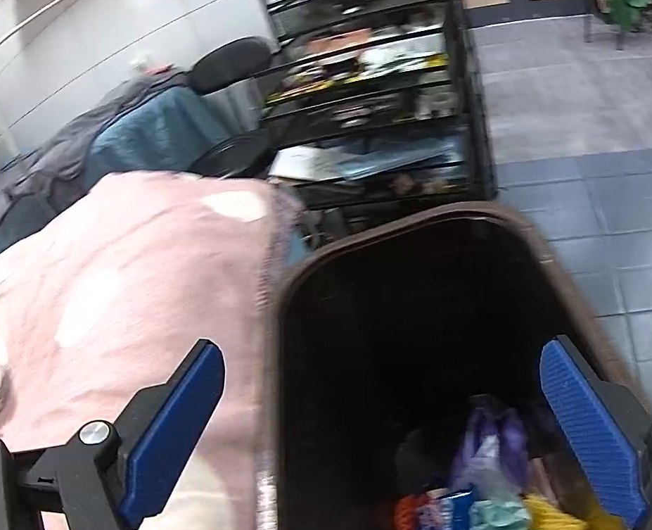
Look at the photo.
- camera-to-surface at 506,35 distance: 311 cm
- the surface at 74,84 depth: 161 cm
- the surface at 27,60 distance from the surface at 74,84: 38 cm
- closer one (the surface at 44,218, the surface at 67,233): the surface at 67,233
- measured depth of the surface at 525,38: 292 cm
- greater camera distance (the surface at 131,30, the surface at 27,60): the surface at 27,60
